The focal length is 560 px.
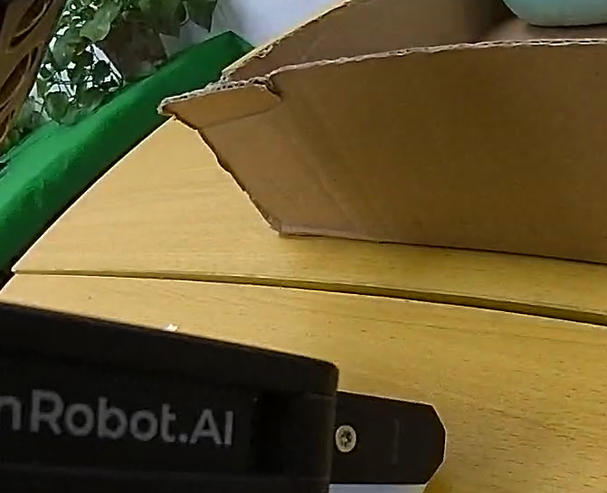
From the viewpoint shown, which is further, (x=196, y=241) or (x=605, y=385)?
(x=196, y=241)

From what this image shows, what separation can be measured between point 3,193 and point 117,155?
242 millimetres

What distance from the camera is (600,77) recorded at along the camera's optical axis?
11.6 cm

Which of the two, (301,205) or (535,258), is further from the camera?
(301,205)

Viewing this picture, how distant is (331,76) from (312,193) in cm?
6.4

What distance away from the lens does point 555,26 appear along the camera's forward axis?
0.350 m

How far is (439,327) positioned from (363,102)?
0.251ft

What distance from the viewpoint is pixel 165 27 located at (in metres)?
1.076

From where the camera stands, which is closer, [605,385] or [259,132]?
[605,385]

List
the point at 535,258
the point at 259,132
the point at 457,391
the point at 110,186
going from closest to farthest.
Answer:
the point at 457,391
the point at 535,258
the point at 259,132
the point at 110,186

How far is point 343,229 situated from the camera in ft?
0.751

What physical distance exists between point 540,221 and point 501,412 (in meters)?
0.063

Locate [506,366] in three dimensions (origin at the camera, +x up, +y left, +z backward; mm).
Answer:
(-34, -59, -152)

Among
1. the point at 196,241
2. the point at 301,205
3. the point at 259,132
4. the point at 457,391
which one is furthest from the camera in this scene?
the point at 196,241

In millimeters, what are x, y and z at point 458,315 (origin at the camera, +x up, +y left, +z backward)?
(-22, -51, -178)

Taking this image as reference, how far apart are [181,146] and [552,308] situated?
0.400 m

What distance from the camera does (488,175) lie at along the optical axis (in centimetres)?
16.2

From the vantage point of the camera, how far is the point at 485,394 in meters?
0.147

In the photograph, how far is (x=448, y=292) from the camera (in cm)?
18.5

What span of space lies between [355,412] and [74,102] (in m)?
1.254

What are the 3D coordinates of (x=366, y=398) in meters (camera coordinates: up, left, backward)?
(-0.030, -0.012, -0.106)

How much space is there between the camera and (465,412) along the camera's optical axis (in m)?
0.145

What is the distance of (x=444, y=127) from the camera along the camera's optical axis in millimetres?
157
